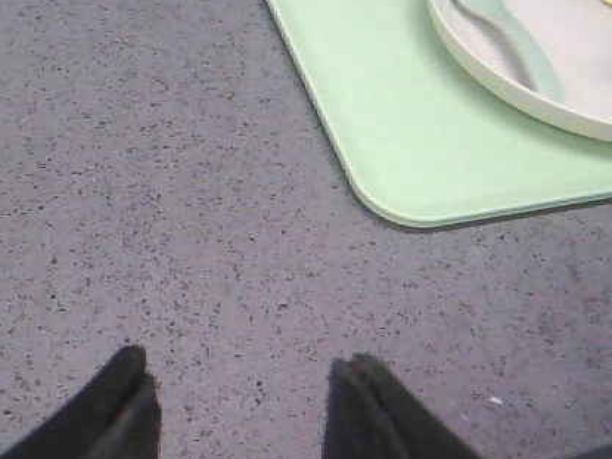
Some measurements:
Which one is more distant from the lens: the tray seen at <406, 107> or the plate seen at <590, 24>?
plate
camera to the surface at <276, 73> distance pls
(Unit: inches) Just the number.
17.1
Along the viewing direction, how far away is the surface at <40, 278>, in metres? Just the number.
0.322
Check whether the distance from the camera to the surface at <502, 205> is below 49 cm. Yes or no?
yes
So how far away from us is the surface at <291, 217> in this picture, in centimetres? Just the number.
36.8
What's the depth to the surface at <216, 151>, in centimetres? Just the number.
38.8
